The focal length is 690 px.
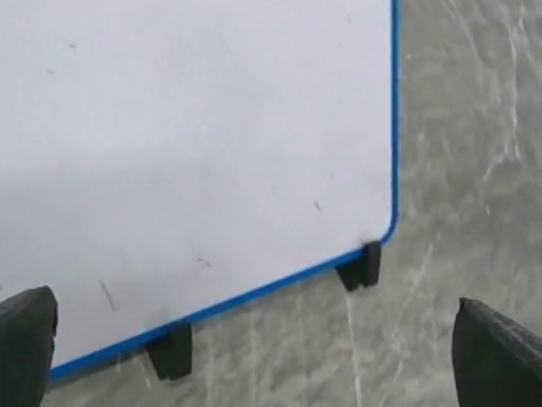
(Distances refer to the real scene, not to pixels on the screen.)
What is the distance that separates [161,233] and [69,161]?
2.45 inches

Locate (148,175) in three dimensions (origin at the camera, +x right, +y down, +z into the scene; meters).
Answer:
(-0.060, -0.014, 0.340)

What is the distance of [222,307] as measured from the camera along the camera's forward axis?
0.386m

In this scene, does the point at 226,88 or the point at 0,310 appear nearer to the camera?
the point at 0,310

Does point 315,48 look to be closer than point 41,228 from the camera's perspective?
No

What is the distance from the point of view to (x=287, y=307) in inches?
17.24

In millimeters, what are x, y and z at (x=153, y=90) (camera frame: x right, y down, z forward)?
(-56, -54, 332)

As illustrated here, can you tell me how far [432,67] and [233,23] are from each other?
323 millimetres

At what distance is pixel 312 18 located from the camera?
1.263 feet

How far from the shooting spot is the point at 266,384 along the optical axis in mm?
406

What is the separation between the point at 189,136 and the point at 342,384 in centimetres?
19.1

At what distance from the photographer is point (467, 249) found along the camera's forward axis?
1.796ft

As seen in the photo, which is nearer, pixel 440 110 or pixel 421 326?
pixel 421 326

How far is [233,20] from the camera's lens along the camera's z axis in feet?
1.157

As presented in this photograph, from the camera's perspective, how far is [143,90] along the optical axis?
32.9cm

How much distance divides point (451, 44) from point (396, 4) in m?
0.256

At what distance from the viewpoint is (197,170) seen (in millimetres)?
358

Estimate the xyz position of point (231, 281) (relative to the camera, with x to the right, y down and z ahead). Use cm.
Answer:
(-2.2, 4.3, 38.6)

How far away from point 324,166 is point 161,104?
0.388ft

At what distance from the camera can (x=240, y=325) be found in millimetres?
415

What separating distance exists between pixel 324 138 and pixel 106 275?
153mm

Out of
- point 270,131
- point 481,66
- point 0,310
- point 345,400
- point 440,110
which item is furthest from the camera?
point 481,66

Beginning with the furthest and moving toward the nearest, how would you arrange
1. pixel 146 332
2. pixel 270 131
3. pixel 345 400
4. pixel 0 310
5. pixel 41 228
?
pixel 345 400, pixel 270 131, pixel 146 332, pixel 41 228, pixel 0 310
